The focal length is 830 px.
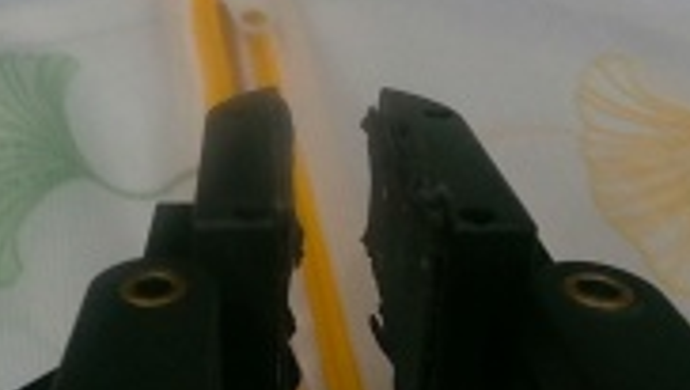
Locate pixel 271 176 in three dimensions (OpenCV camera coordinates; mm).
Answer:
(-8, -2, 83)

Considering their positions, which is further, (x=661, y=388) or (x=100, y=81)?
(x=100, y=81)

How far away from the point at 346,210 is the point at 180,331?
0.103 m

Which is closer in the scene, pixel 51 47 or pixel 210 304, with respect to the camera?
pixel 210 304

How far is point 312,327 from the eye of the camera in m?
0.156

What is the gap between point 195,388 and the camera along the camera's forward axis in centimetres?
6.1

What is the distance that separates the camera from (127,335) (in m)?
0.065

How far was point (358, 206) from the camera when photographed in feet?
0.555

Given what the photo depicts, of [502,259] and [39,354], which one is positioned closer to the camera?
[502,259]

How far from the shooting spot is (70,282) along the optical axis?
15.7 cm

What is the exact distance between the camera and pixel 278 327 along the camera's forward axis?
0.254ft

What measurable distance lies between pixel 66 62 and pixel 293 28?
0.172 feet

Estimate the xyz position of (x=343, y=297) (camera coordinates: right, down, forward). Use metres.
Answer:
(-0.001, 0.019, 0.160)

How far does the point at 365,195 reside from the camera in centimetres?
17.0

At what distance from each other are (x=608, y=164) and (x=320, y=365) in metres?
0.074

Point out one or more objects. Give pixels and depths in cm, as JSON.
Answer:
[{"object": "zipper", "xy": [335, 354], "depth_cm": 15.3}]

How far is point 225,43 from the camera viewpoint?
0.182m

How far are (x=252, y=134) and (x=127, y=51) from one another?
0.102 m
